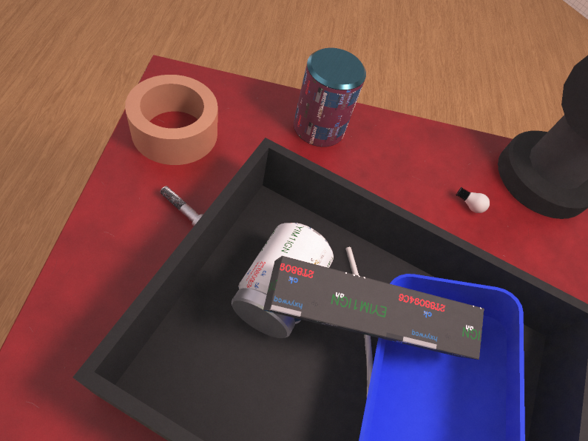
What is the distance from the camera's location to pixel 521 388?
1.153 feet

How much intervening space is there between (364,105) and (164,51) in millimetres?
1443

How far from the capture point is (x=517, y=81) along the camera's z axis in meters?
2.12

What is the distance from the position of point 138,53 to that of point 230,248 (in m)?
1.59

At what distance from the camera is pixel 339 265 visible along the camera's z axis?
49.9 centimetres

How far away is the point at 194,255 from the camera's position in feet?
1.39

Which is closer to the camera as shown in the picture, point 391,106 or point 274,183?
point 274,183

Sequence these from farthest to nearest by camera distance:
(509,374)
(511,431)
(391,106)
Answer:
(391,106) → (509,374) → (511,431)

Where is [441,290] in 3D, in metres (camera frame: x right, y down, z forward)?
(0.150, 0.071, 0.436)

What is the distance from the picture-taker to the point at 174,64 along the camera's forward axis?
63.1 centimetres

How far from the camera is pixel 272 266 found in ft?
1.34

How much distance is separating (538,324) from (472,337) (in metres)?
0.15

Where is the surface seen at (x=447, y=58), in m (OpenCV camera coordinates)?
(0.757, -0.798, 2.118)

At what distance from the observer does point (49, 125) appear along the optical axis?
1524 millimetres

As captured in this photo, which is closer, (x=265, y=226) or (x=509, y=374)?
(x=509, y=374)

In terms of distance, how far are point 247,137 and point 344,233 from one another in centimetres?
18.8

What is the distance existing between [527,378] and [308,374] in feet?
0.79

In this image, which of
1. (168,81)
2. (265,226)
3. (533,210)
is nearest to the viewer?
(265,226)

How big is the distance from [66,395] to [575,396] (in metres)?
0.47

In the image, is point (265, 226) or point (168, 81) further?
point (168, 81)

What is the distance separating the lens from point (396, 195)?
0.57 metres

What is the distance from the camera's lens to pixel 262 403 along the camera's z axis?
0.41m

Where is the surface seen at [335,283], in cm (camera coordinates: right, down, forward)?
(3.6, 5.5, 36.9)
